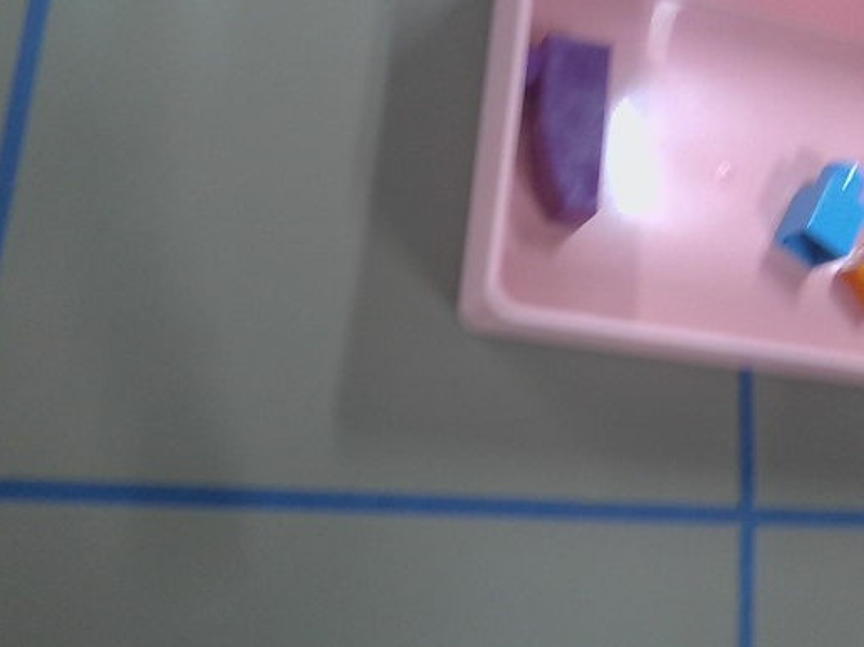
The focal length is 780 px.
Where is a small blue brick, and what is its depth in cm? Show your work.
Position in the image: (821, 223)
Opposite edges: (801, 259), (857, 165)
Apparent size = √((857 − 801)² + (259 − 165)²) = 109 px
True size ≈ 6.3 cm
Distance from the camera = focal length × true size / apparent size = 780 × 6.3 / 109 = 45.1 cm
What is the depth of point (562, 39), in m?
0.424
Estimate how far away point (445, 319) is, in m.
0.419
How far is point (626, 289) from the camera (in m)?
0.446
